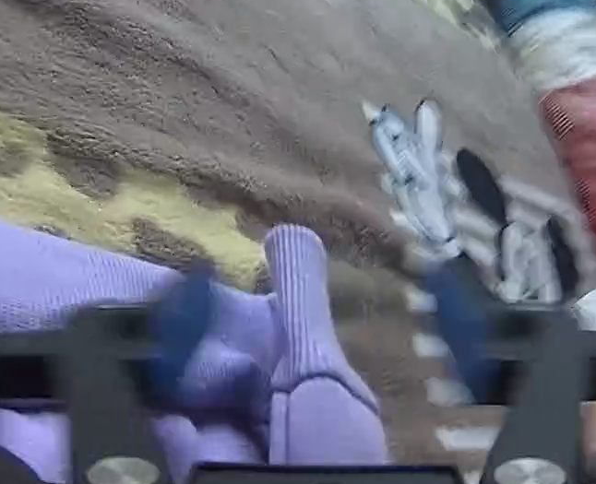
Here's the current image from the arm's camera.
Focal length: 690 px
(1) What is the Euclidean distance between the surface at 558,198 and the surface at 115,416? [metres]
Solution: 0.53
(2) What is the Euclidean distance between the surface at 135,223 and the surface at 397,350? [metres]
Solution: 0.13
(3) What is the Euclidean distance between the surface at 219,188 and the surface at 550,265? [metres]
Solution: 0.31
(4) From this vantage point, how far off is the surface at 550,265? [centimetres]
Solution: 47
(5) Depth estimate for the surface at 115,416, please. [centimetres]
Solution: 8
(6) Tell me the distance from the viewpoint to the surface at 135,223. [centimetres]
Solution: 21
